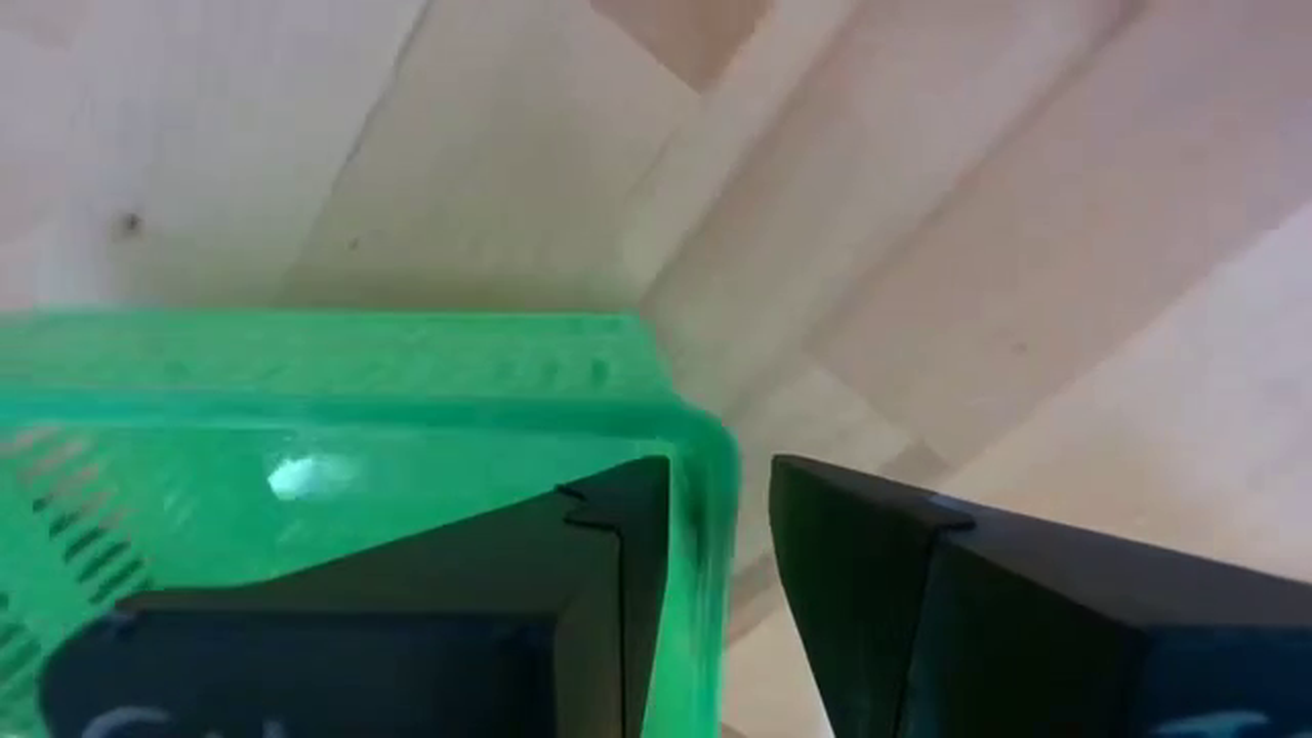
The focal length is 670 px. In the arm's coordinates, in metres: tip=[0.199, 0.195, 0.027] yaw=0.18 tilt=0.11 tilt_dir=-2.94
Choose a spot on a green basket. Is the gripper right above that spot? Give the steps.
Green basket: at (234, 443)
Where the gripper would land: (730, 378)
Offset right in the image ≈ -0.121 m
Offset up in the image ≈ -0.015 m
Image right, in the arm's axes = (cos(yaw), sin(yaw)) = (cos(0.18), sin(0.18)) = (0.984, 0.179)
Image up, in the arm's axes = (-sin(yaw), cos(yaw)) = (-0.179, 0.984)
Move = offset right × image right + offset up × image up = -0.121 × (0.984, 0.179) + (-0.015) × (-0.179, 0.984) = (-0.116, -0.036) m
New position = tip + move = (0.199, 0.195) + (-0.116, -0.036) = (0.083, 0.159) m
Length of the move = √((-0.116)² + (-0.036)²) = 0.121 m
Lined up (within 0.02 m)? 0.121 ≥ 0.02, so no
